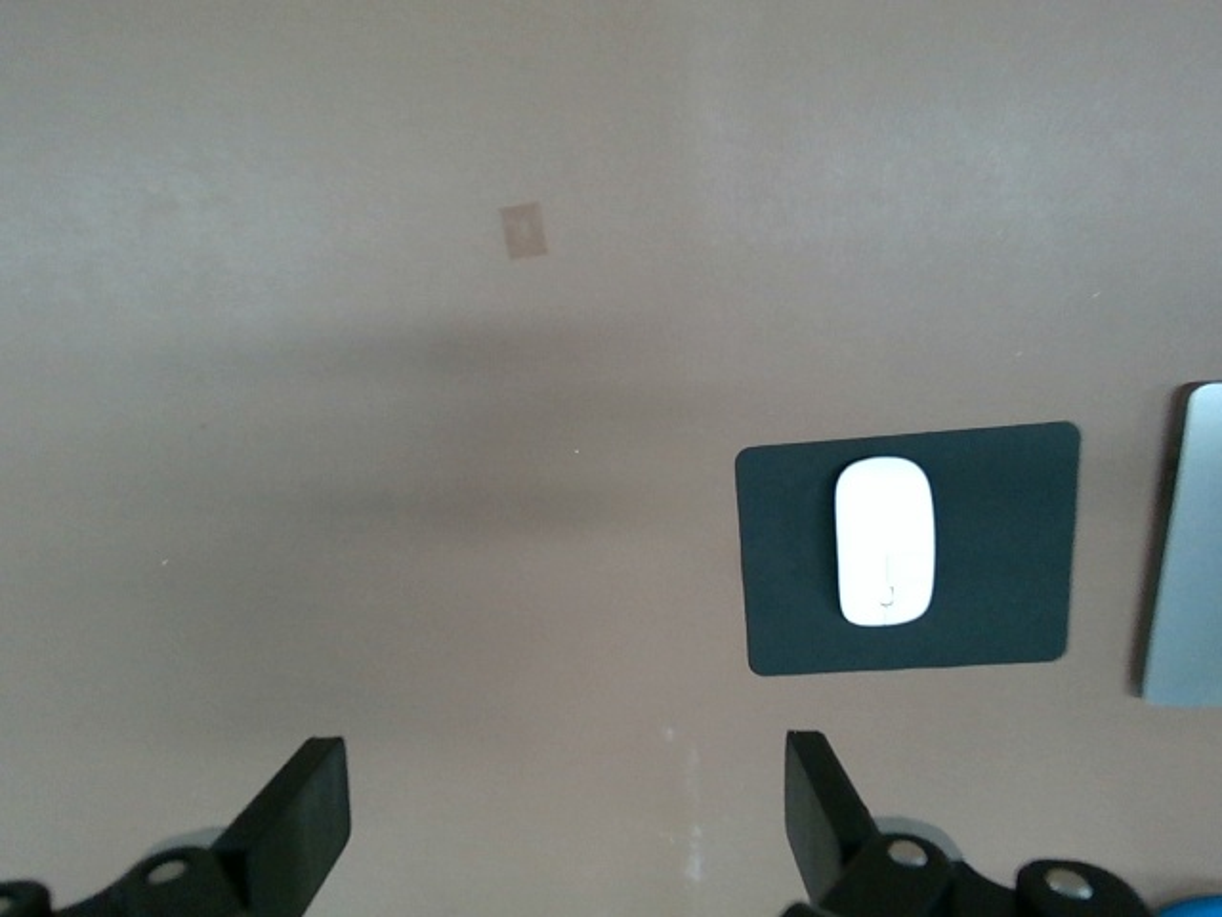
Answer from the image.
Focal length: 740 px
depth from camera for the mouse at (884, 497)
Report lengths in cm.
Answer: 45cm
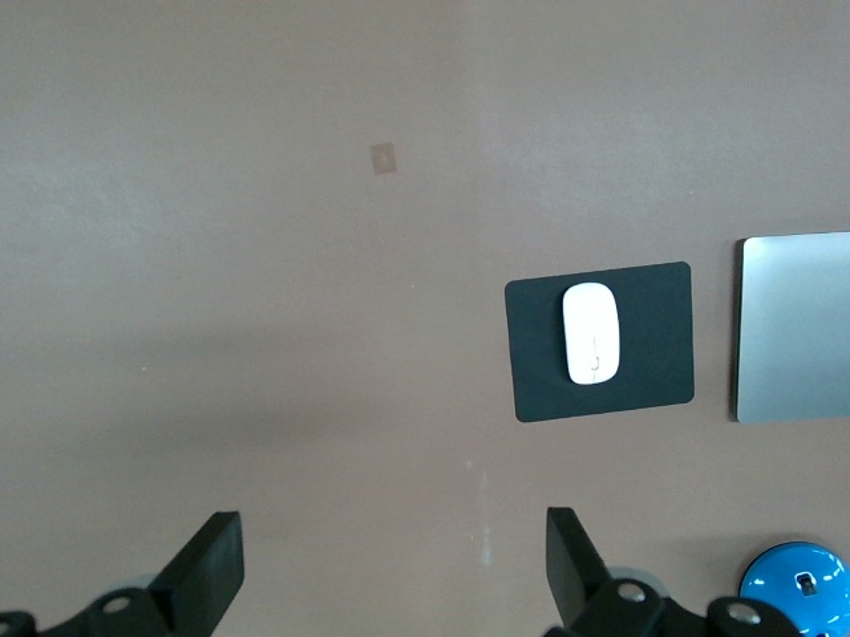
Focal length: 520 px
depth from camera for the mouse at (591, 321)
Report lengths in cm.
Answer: 55cm
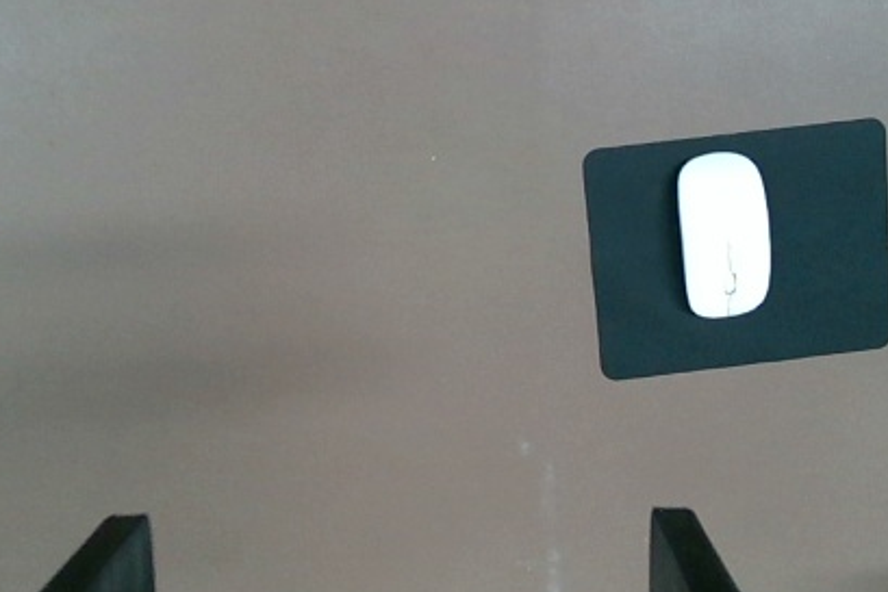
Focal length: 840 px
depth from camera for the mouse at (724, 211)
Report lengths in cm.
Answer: 56cm
